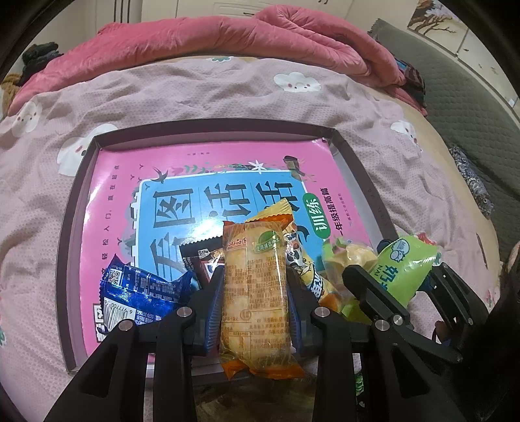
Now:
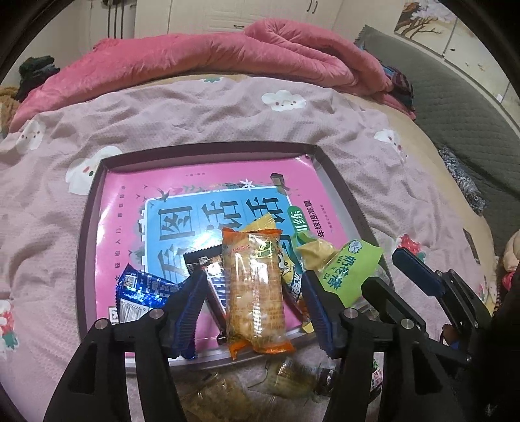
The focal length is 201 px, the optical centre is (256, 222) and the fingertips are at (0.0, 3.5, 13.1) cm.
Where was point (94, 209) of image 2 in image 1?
[82, 191]
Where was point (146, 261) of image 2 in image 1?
[137, 252]
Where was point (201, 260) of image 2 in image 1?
[200, 253]
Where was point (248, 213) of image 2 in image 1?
[258, 199]
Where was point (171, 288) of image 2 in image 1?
[164, 287]
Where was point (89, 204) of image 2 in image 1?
[77, 185]
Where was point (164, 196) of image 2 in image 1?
[162, 177]
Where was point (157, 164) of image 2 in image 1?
[155, 141]
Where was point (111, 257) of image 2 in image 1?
[98, 247]
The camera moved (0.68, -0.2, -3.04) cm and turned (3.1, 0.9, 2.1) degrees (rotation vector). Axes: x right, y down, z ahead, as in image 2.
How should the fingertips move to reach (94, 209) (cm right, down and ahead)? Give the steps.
Same point in image 1: (82, 191)
Lens distortion: too large to triangulate
Depth ≈ 16.5 cm
Right of the camera ≈ -17.4 cm
Down from the camera ≈ -1.4 cm
From the fingertips = (right, down, depth) − fingertips = (-17.4, -1.4, 16.5) − (0.0, 3.5, 13.1) = (-17.4, -4.9, 3.4) cm
Between the fingers? no
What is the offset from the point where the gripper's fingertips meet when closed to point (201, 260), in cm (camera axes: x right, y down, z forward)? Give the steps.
Same point in image 1: (200, 253)
Lens distortion: small
With the camera's turn undone = (200, 253) rotated by (-3.1, -0.9, -2.1) degrees = (197, 267)
Parallax in y = 267 − 260 = 7 px, too small to triangulate
Depth ≈ 16.7 cm
Right of the camera ≈ -4.8 cm
Down from the camera ≈ 3.3 cm
From the fingertips = (right, down, depth) − fingertips = (-4.8, 3.3, 16.7) − (0.0, 3.5, 13.1) = (-4.8, -0.2, 3.6) cm
Between the fingers? no
